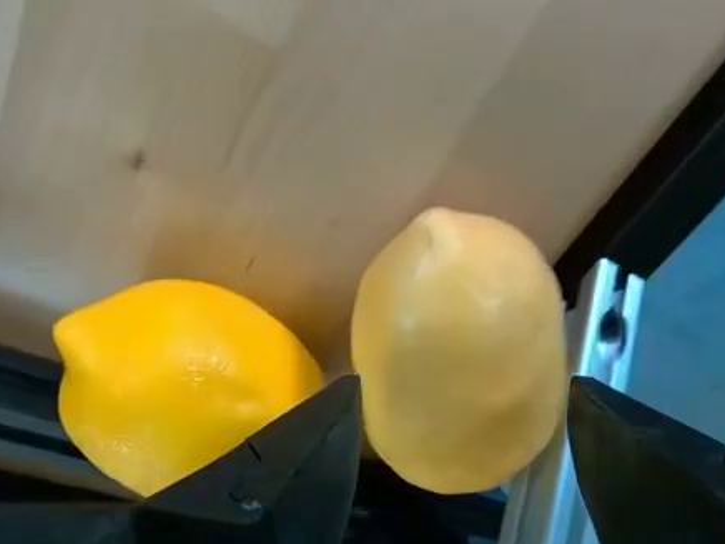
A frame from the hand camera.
Operator: What forward advance puts the fingertips level with the yellow lemon at (x=188, y=368)? Answer in millimeters.
Robot: 15 millimetres
Operator: Relative to my gripper, is the yellow lemon at (x=188, y=368) on the left or the right?
Robot: Left
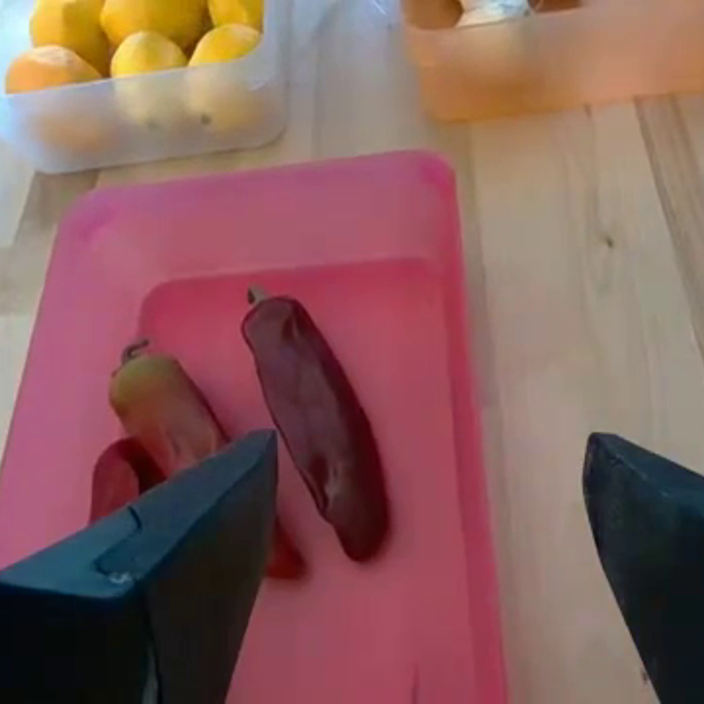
Operator: What forward advance puts the fingertips level with the yellow lemon at (x=55, y=28)? Answer in millimeters.
Robot: 358 millimetres
Operator: Relative to my gripper, is the dark red chili pepper at (x=311, y=399) on the left or the right?
Robot: Left
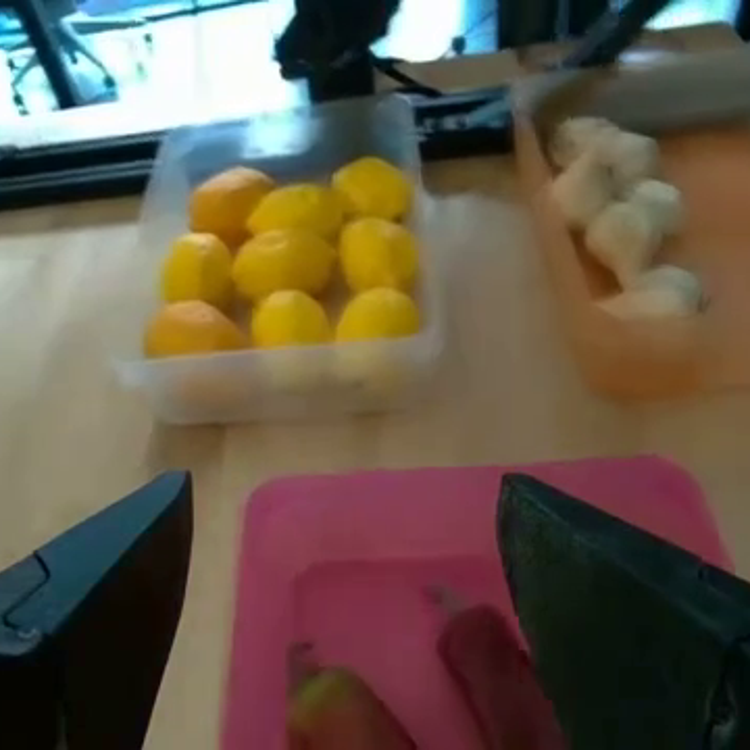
Operator: What forward advance puts the fingertips level with the whitish garlic bulb at (x=621, y=238)? Answer in millimeters.
Robot: 311 millimetres
Operator: Relative to my gripper, is the whitish garlic bulb at (x=621, y=238) on the left or the right?
Robot: Right
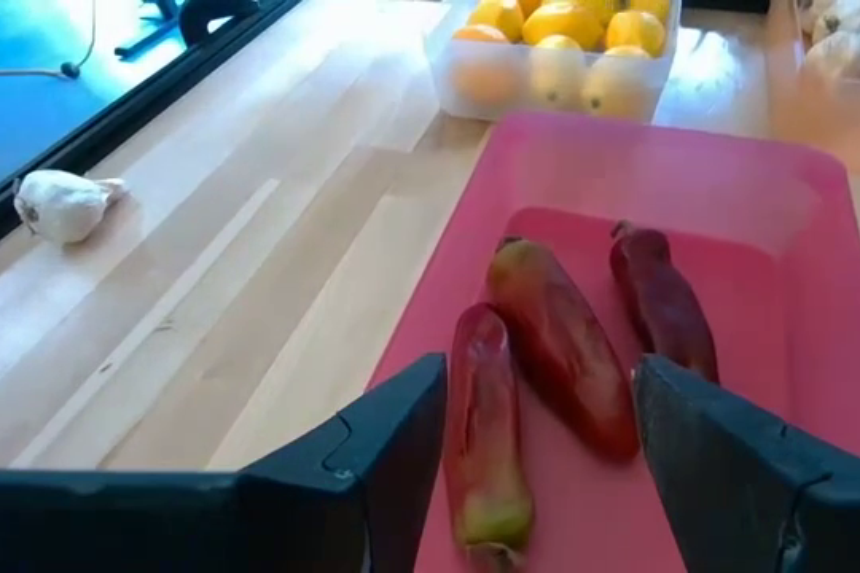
Operator: What forward advance puts the fingertips level with the red tray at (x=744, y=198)? Answer in millimeters.
Robot: 210 millimetres
Operator: Relative to my gripper, is the red tray on the left or the right?
Robot: Right
